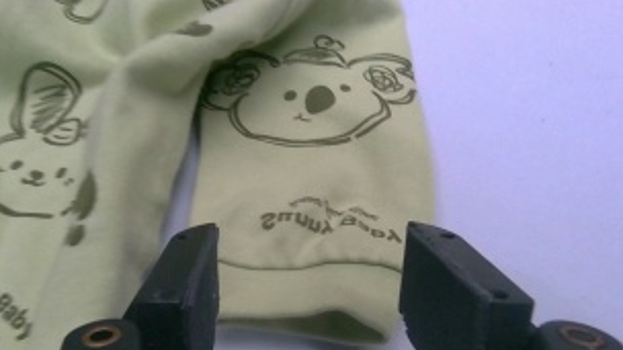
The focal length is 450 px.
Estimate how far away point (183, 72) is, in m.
0.157
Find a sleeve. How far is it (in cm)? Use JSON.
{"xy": [318, 193], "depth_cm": 16.1}
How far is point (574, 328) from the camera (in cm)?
6.8
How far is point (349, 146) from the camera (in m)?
0.173
